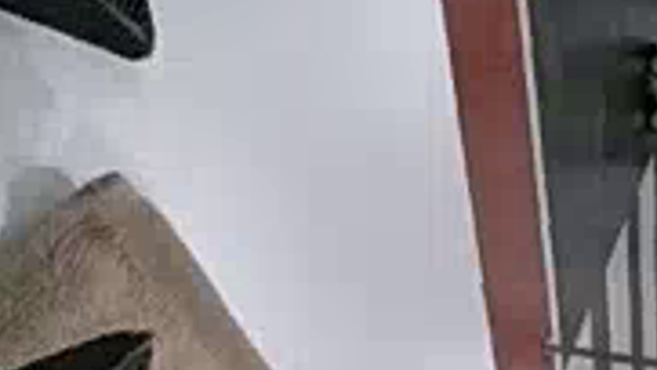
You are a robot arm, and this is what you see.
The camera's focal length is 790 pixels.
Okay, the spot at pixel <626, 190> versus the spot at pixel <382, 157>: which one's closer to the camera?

The spot at pixel <382, 157>.

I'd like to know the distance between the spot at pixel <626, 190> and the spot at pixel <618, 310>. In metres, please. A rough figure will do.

0.7 m.

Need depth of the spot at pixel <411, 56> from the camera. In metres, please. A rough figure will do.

0.4 m.

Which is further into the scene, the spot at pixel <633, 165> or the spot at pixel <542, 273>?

The spot at pixel <633, 165>.

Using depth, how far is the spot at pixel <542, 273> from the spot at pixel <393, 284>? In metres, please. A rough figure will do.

3.2 m.

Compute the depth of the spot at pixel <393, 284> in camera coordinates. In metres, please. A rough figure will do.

0.4 m.

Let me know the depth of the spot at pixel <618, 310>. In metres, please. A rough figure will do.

4.7 m.

